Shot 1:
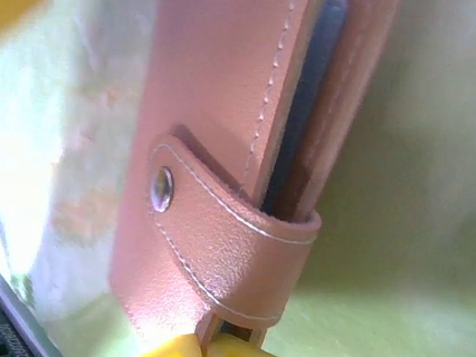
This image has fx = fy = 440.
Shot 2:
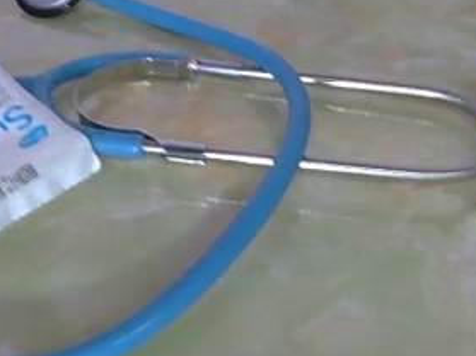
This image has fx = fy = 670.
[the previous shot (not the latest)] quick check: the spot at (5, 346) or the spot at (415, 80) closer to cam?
spot at (415, 80)

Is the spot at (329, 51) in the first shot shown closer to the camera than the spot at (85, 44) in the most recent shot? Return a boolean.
true

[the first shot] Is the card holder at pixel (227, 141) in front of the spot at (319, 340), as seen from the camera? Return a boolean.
true

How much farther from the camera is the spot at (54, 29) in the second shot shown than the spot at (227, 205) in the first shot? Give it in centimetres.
24.3

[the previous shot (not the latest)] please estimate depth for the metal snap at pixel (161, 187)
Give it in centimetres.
9.5

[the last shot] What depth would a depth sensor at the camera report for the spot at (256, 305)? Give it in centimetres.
20.5

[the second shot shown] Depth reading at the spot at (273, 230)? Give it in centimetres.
22.7

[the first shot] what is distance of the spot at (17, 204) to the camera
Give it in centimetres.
25.5

